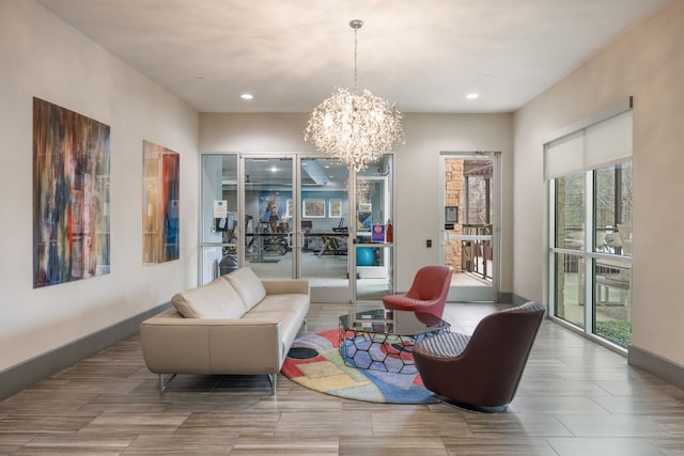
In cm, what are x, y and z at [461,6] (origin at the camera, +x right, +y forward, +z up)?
(102, 349, 190)

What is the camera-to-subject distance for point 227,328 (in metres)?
3.04

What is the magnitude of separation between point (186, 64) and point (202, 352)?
3462mm

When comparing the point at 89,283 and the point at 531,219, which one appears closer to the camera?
the point at 89,283

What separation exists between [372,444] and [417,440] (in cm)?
29

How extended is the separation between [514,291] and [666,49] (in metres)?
4.19

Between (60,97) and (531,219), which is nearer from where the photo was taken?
(60,97)

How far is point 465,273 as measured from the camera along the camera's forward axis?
279 inches

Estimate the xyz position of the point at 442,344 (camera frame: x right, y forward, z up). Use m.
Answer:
(0.80, 3.24, -0.93)

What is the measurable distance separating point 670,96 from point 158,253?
5817mm

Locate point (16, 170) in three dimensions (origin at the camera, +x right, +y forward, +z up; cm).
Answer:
(-256, 320, 45)

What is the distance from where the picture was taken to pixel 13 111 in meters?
3.17

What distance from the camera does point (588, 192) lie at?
4836 mm

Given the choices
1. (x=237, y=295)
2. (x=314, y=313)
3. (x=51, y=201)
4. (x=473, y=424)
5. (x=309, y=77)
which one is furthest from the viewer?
(x=314, y=313)

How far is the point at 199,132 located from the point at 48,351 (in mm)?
4371

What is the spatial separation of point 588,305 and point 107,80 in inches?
239

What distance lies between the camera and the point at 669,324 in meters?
3.46

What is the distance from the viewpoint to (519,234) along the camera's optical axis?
6.57 meters

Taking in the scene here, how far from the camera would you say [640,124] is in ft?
12.5

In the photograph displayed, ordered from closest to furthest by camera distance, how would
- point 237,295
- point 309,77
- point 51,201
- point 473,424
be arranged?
point 473,424 < point 51,201 < point 237,295 < point 309,77

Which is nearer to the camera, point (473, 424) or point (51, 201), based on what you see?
point (473, 424)

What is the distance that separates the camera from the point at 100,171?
425 centimetres

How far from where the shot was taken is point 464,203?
7012mm
